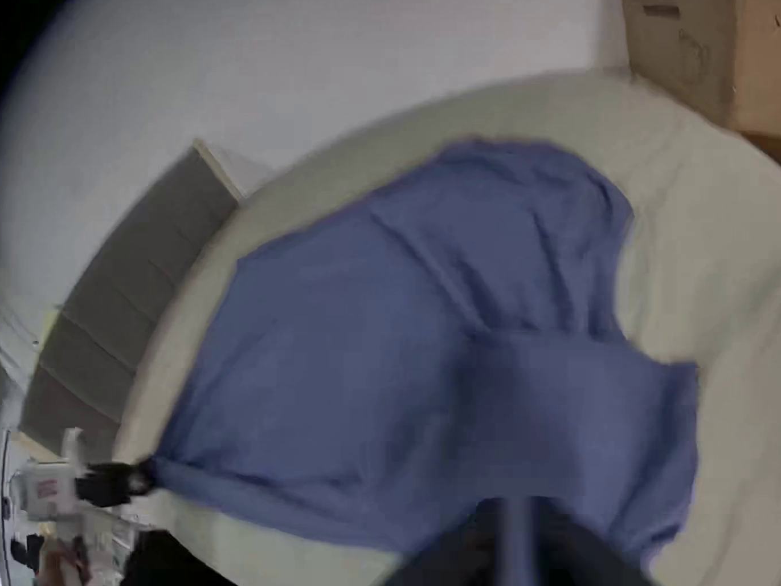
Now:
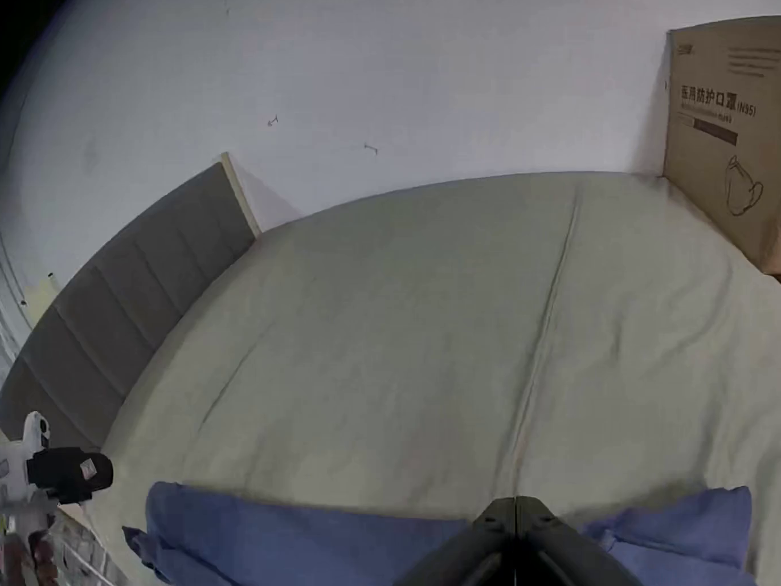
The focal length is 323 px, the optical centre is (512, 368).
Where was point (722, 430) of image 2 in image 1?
[648, 255]
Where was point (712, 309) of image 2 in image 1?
[653, 158]
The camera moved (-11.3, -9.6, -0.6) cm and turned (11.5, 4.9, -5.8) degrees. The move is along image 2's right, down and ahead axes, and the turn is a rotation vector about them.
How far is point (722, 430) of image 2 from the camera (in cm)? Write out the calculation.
In image 1: (648, 255)
Lens distortion: too large to triangulate
Estimated depth ~ 28.3 cm
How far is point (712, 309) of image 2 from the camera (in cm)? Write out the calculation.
In image 1: (653, 158)
Lens distortion: too large to triangulate
Estimated depth ~ 40.6 cm
